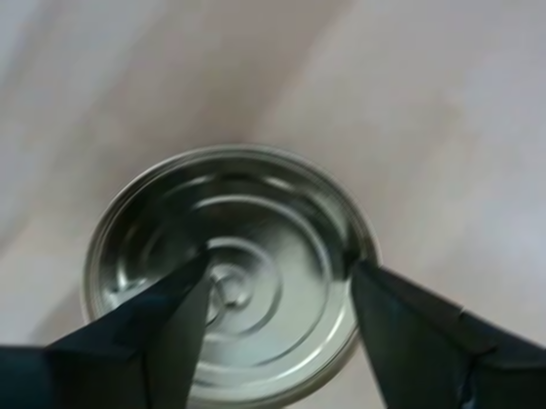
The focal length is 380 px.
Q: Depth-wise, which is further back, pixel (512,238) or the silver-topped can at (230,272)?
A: pixel (512,238)
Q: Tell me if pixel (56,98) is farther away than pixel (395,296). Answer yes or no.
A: yes
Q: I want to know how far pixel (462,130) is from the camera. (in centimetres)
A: 14.5cm
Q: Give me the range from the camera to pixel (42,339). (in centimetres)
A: 14.6cm
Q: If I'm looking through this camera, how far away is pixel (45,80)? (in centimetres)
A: 11.8cm
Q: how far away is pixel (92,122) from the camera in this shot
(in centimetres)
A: 12.4cm
